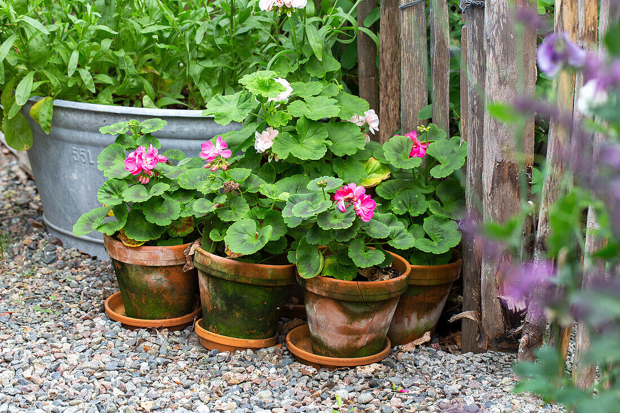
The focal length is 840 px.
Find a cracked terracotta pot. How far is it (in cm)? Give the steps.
Location: (352, 312)
Edges: (310, 334), (408, 279)
Span in the image = sqrt((408 - 310)^2 + (334 - 279)^2) = 112 px
Real span: about 21.7 cm
Distance from the camera = focal length * real span / span in the image = 840 * 21.7 / 112 = 162.8 cm
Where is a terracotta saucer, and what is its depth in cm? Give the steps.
Location: (320, 362)
Edges: (286, 344), (384, 358)
Span in the image = sqrt((384 - 286)^2 + (358 - 344)^2) = 99 px
Real span: about 19.5 cm
Distance from the camera = focal length * real span / span in the image = 840 * 19.5 / 99 = 165.5 cm
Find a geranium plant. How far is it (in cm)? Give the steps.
Location: (425, 191)
Edges: (419, 128), (433, 264)
Span in the image = sqrt((433 - 419)^2 + (264 - 128)^2) = 137 px
Real span: about 28.3 cm
Distance from the camera = focal length * real span / span in the image = 840 * 28.3 / 137 = 173.5 cm
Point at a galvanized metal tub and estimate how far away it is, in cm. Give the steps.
Location: (81, 154)
Edges: (38, 189), (200, 111)
Span in the image = sqrt((200 - 38)^2 + (189 - 111)^2) = 180 px
Real span: about 44.5 cm
Distance from the camera = focal length * real span / span in the image = 840 * 44.5 / 180 = 207.7 cm
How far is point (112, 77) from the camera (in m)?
2.144
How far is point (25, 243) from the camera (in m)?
2.249
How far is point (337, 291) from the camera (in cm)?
158.7
